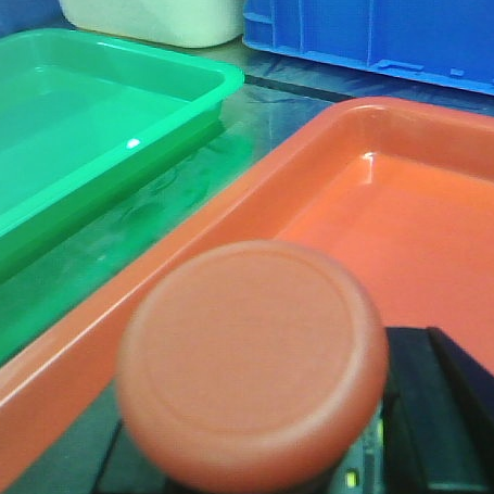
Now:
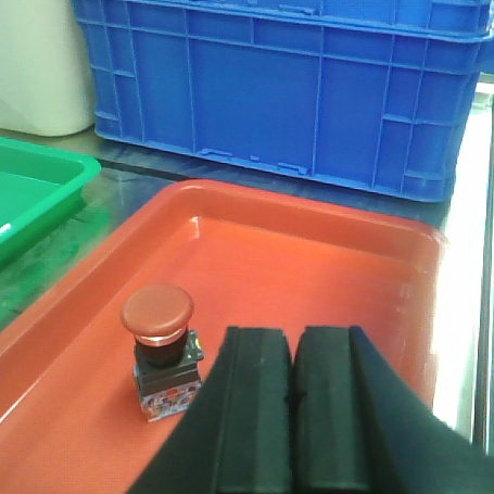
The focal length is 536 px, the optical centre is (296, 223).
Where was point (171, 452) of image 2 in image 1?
on the gripper
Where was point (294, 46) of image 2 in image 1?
out of view
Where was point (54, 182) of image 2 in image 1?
[187, 99]
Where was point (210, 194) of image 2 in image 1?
[393, 120]
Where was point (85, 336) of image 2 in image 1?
hidden
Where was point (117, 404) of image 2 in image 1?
hidden
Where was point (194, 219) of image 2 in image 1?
[368, 156]
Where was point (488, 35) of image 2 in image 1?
out of view
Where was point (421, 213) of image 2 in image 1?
out of view
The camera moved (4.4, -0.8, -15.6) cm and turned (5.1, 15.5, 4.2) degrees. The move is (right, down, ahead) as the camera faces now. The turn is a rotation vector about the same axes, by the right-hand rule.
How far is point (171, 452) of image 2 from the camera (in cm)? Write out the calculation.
Same point in image 1: it moves with the camera, so can't triangulate
Depth by eye ≈ 7.5 cm
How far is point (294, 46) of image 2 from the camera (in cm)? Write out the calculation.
Same point in image 1: out of view, so can't triangulate
Depth by eye ≈ 49.7 cm
